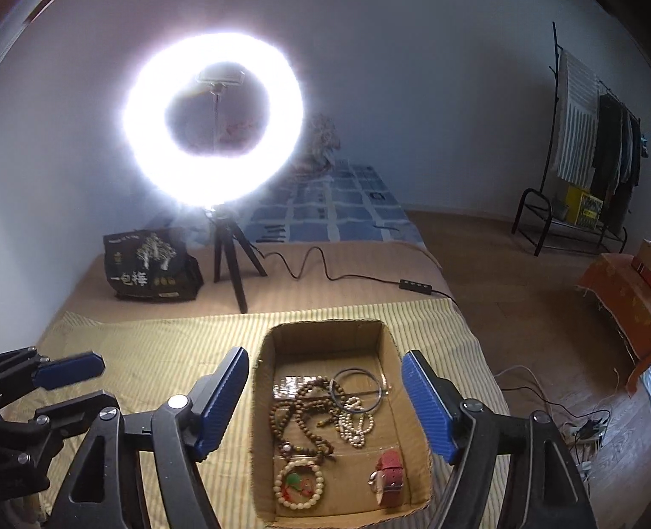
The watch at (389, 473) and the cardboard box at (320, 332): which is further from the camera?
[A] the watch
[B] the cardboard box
[B]
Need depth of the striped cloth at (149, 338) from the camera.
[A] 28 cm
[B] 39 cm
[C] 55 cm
[B]
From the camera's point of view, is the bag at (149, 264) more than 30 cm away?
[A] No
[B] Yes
[B]
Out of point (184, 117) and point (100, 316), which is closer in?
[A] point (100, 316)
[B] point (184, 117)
[B]
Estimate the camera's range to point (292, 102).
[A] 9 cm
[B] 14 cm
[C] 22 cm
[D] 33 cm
[D]
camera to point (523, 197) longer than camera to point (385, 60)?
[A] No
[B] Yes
[B]
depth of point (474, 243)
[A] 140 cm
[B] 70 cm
[A]
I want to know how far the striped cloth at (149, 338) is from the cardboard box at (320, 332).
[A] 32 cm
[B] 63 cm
[A]
